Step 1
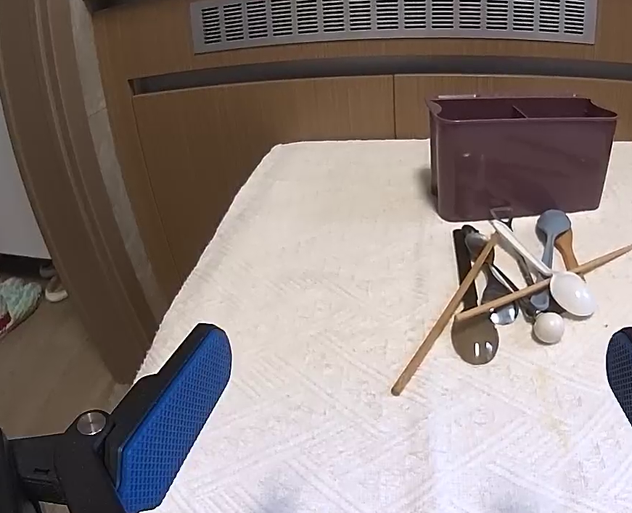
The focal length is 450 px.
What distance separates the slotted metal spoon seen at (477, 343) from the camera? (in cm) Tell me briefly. 28.7 cm or so.
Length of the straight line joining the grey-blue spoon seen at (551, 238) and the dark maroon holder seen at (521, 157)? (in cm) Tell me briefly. 8.2 cm
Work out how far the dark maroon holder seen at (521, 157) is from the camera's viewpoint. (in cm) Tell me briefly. Looks like 37.2 cm.
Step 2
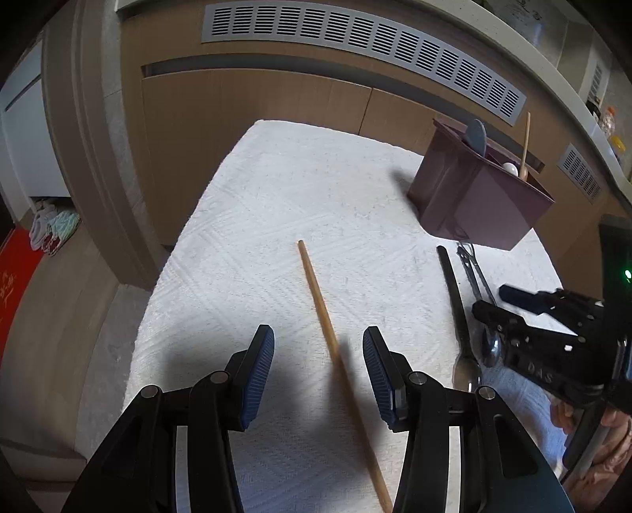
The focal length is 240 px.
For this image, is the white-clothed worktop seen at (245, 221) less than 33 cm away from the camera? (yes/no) Yes
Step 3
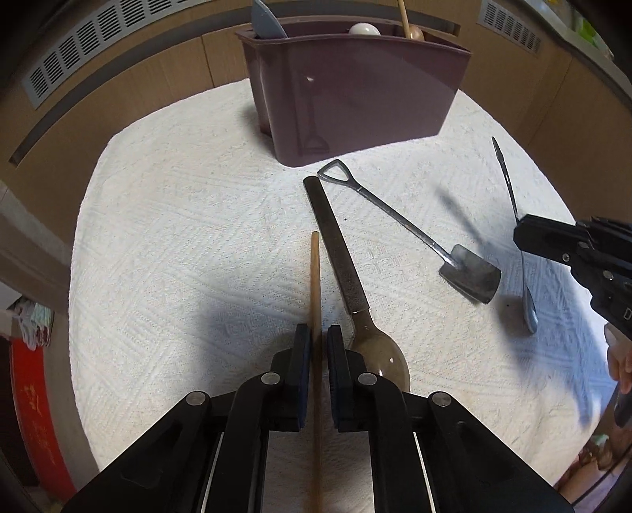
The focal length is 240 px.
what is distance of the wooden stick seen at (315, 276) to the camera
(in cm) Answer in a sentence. I'd say 14.1 cm.
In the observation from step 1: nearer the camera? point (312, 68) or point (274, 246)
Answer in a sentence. Pretty sure it's point (274, 246).
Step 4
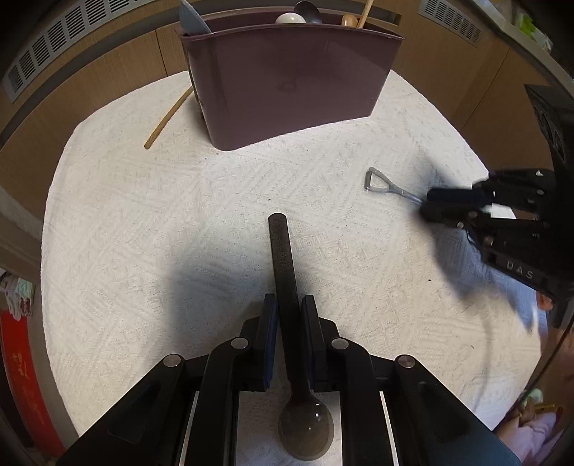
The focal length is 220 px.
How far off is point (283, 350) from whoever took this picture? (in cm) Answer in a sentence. The camera is 11.4 cm from point (283, 350).
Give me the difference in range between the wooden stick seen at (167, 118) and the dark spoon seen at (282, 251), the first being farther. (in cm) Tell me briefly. Roughly 5.1 cm farther from the camera.
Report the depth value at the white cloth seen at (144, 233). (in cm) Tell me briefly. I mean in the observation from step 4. Approximately 13.8 cm.
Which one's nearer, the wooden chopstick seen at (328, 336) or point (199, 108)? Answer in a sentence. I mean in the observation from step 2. The wooden chopstick seen at (328, 336) is the nearer one.
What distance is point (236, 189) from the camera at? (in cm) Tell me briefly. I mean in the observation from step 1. 73.8 cm or so.
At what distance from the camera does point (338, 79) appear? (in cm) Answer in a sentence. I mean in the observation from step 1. Point (338, 79) sits about 59.9 cm away.
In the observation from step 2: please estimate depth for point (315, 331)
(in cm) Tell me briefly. Roughly 15.3 cm.
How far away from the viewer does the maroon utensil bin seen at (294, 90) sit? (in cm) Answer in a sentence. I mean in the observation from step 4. The camera is 13.9 cm from the maroon utensil bin seen at (294, 90).
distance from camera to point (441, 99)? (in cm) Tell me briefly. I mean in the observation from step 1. About 42.1 cm from the camera.
